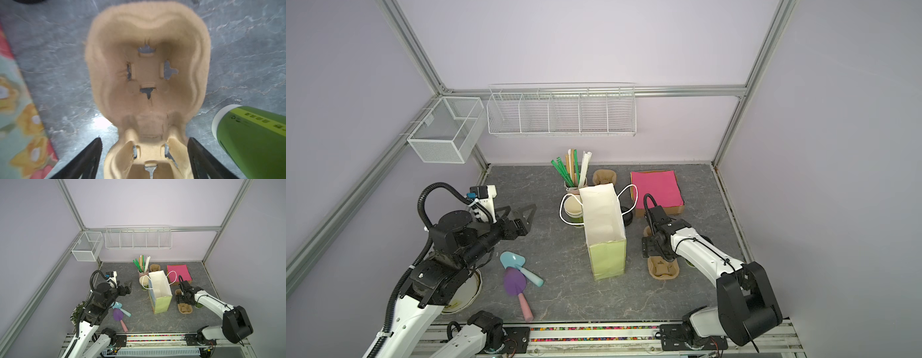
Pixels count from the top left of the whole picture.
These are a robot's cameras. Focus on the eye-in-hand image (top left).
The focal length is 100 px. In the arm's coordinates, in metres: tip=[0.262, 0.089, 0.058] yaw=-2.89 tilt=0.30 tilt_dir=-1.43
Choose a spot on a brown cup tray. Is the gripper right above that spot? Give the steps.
Brown cup tray: pixel (147, 69)
Where the gripper would land: (142, 117)
Offset right in the image ~ 0.007 m
Offset up in the image ~ 0.063 m
Image right, in the arm's axes = (cos(yaw), sin(yaw)) = (cos(-2.89), sin(-2.89)) = (-0.969, -0.249)
Image up, in the arm's axes = (-sin(yaw), cos(yaw)) = (0.249, -0.969)
Move = offset right * image right + offset up * image up = 0.007 * (-0.969, -0.249) + 0.063 * (0.249, -0.969) = (0.009, -0.063) m
Goal = tip + move = (0.262, 0.089) + (0.009, -0.063) = (0.271, 0.026) m
Length of the move = sqrt(0.009**2 + (-0.063)**2) = 0.064 m
Lined up (within 0.02 m)? 0.064 >= 0.02, so no
